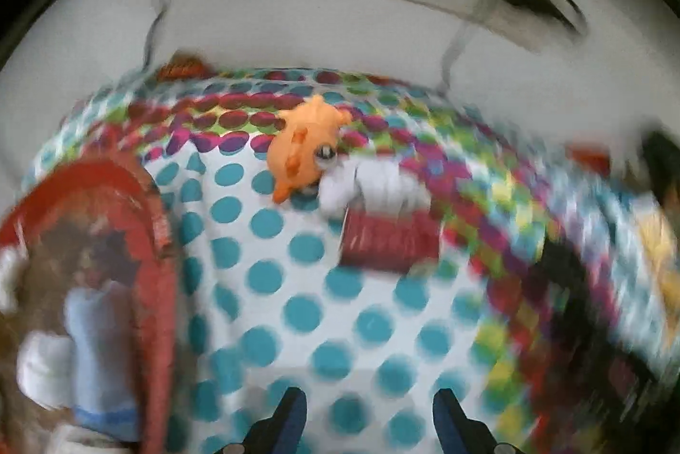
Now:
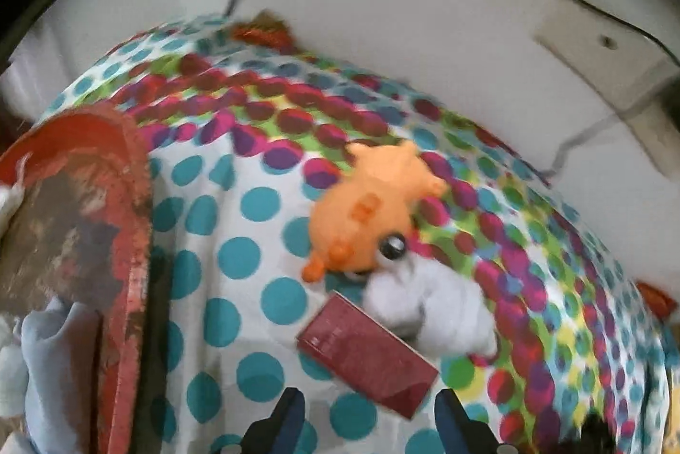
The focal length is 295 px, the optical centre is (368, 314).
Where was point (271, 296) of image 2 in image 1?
[257, 223]
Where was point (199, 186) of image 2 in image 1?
[182, 176]
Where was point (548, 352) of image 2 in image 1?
[489, 208]
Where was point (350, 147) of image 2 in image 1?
[278, 117]
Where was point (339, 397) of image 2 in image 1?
[328, 272]
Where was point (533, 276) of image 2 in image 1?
[452, 160]
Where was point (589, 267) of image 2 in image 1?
[505, 145]
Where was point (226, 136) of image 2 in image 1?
[188, 142]
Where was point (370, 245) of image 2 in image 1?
[311, 158]
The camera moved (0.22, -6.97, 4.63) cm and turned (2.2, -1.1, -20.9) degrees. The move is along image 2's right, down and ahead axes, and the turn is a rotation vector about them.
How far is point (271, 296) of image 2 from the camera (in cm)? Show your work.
Match in image 1: (257, 223)
Lens distortion: too large to triangulate
Depth by eye ≈ 14.7 cm
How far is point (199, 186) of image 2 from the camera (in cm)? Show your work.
Match in image 1: (182, 176)
Lens distortion: too large to triangulate
Depth by eye ≈ 13.7 cm
